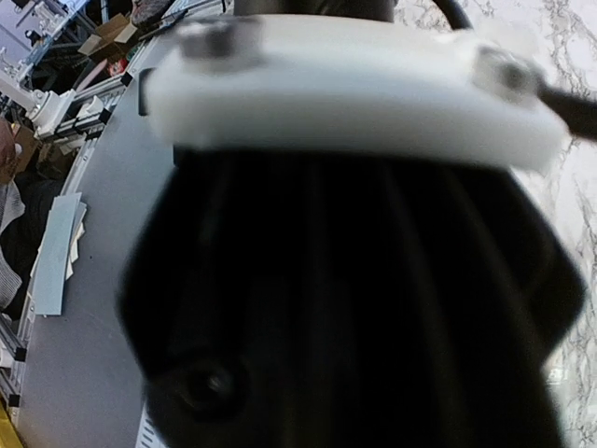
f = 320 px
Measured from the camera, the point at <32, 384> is 16.6 in away.
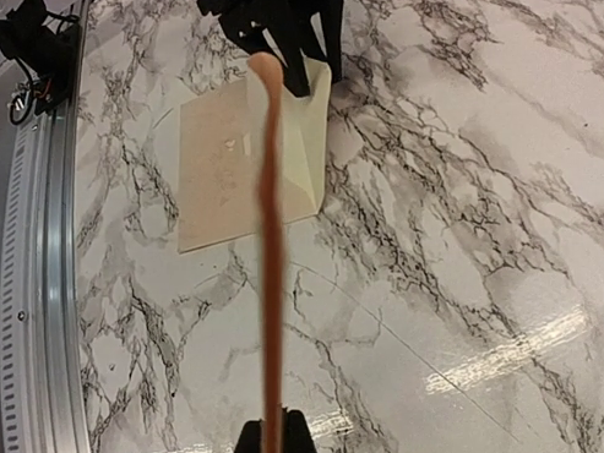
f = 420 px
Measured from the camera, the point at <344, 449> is 8.9 in away.
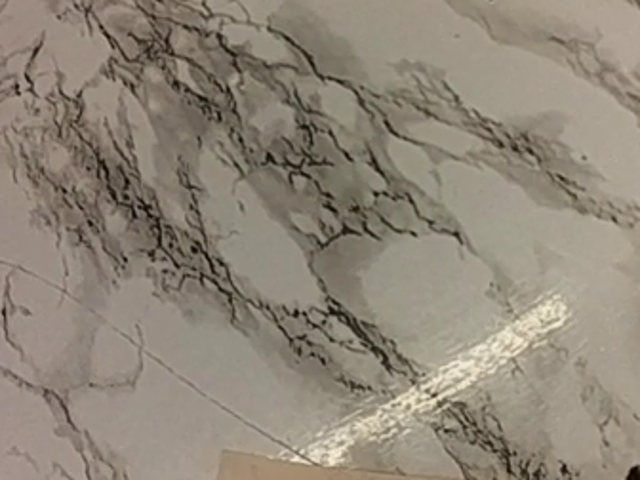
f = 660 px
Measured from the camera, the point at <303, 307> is 9.0 in away.
